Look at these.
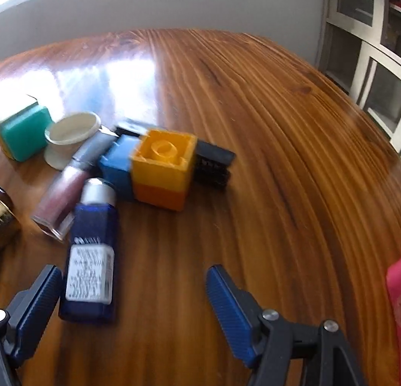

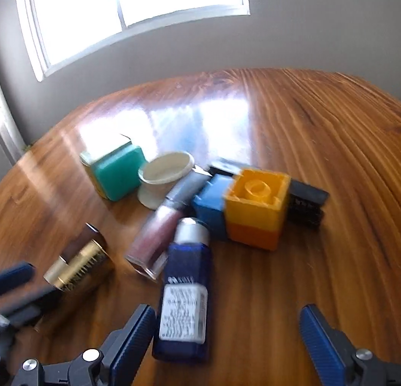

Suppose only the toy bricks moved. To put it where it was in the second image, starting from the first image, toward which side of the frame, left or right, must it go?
Right
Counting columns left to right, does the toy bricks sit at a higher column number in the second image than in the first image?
Yes
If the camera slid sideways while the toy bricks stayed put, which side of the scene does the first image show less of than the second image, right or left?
Left
